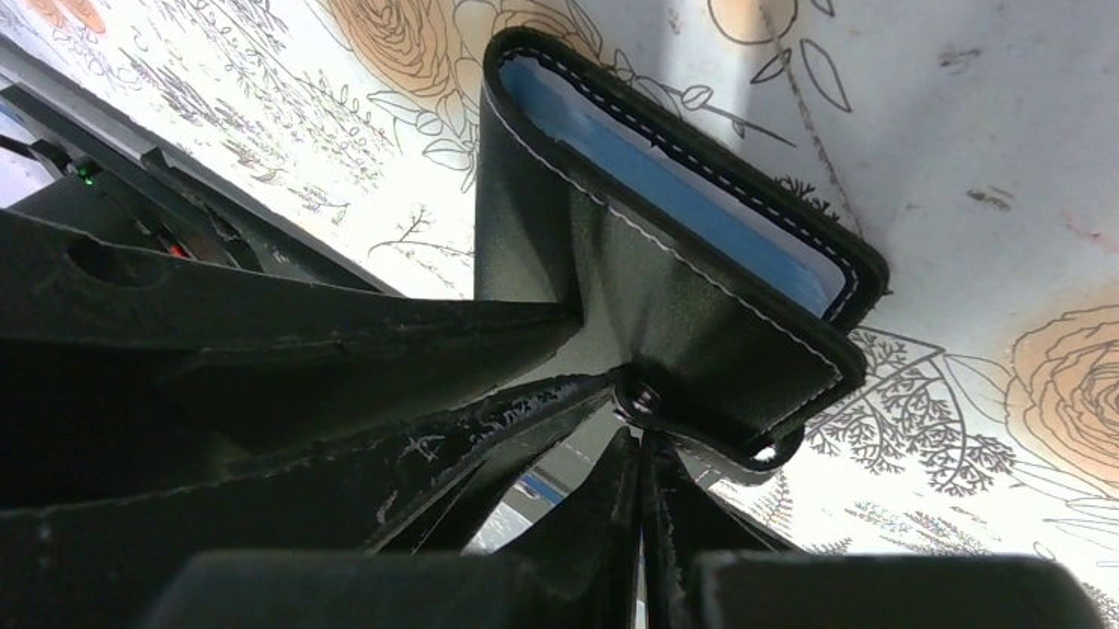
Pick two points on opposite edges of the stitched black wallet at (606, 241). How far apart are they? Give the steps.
Real size ≈ 7.3 cm
Edge pixels: (478, 157), (840, 396)
Apparent size = √((840 − 478)² + (396 − 157)²) = 434 px
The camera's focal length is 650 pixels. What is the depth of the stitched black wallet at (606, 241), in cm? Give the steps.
Distance = focal length × real size ÷ apparent size = 650 × 7.3 ÷ 434 = 10.9 cm
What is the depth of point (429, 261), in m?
0.20
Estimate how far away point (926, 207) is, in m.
0.09
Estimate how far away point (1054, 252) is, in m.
0.08
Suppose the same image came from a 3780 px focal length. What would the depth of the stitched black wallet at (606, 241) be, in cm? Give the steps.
Distance = focal length × real size ÷ apparent size = 3780 × 7.3 ÷ 434 = 63.6 cm
